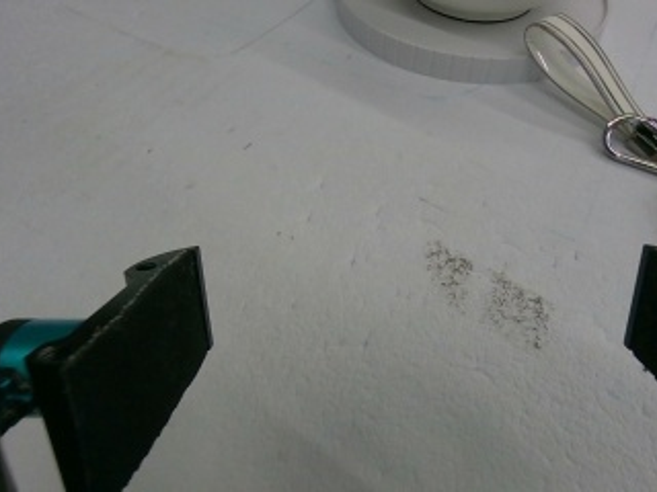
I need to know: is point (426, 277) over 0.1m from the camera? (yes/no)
Yes
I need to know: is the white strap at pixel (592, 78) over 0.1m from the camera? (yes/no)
Yes
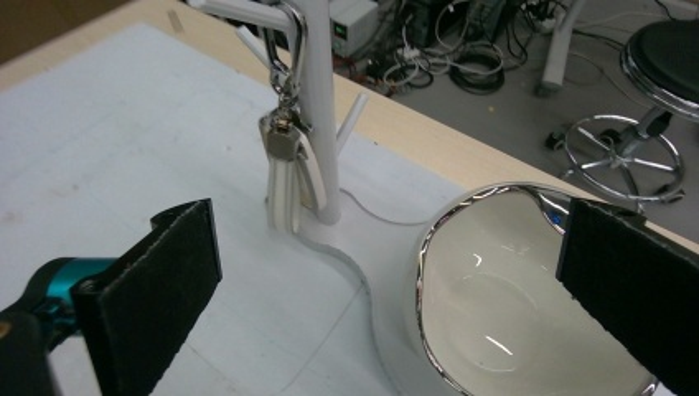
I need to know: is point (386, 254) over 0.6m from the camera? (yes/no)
No
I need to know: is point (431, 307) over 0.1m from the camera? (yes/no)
Yes
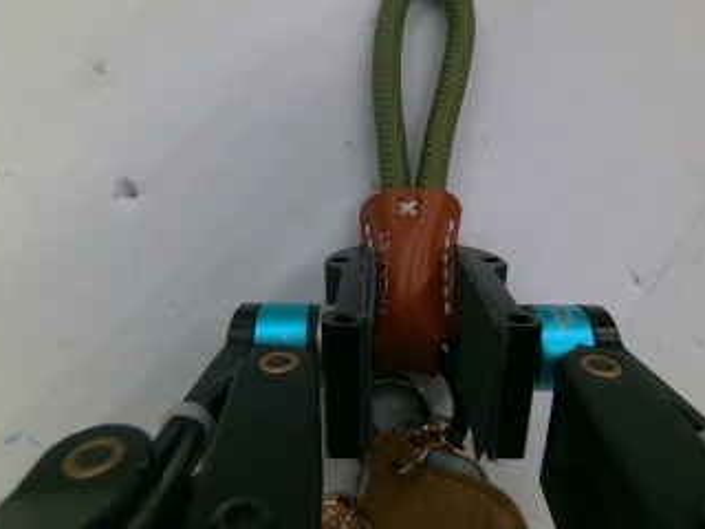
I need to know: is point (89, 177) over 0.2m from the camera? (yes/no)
No
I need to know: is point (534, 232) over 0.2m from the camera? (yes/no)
No
